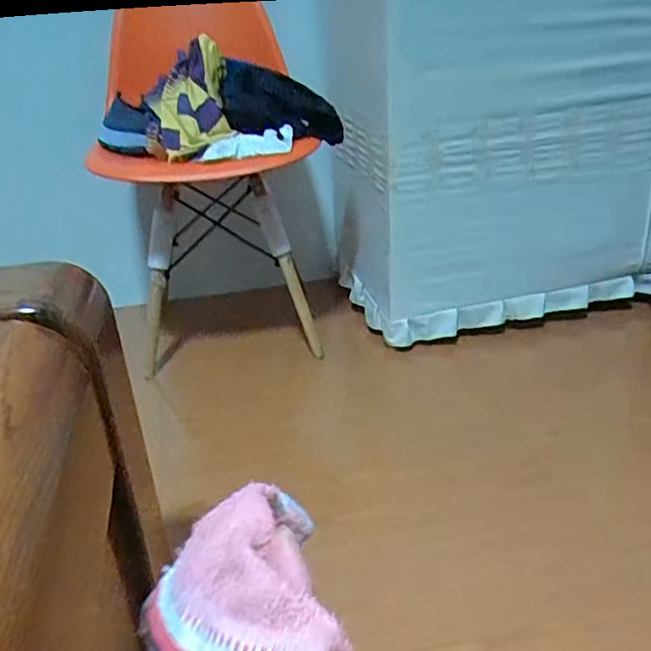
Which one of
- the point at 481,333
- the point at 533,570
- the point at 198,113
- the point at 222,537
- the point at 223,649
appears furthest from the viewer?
the point at 481,333

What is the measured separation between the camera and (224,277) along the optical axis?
1490mm

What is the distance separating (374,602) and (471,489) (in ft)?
0.780

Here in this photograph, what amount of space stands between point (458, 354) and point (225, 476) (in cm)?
55.3

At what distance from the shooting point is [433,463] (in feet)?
3.266

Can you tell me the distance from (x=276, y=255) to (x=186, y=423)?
402mm

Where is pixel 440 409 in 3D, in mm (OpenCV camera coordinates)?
(207, 151, 1115)

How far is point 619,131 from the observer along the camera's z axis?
1.200 metres

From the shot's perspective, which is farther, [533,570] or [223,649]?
[533,570]

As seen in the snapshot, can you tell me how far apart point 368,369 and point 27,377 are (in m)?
0.884

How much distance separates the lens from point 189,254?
147.6 cm

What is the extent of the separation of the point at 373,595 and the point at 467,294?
716mm

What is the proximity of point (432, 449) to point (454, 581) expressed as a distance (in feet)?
0.865

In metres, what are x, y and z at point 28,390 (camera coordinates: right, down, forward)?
(-0.192, 0.042, 0.401)

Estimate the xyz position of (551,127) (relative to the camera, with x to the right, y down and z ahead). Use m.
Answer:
(0.432, -0.379, 1.187)

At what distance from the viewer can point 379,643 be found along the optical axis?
0.718 meters

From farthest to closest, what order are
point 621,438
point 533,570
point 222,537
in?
point 621,438 → point 533,570 → point 222,537

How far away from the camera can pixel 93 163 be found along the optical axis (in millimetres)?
1204

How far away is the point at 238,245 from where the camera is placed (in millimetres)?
1372

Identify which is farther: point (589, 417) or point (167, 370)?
point (167, 370)

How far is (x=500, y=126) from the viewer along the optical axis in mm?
1212

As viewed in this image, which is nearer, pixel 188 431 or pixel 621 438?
pixel 621 438

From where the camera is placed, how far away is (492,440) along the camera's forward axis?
3.316ft
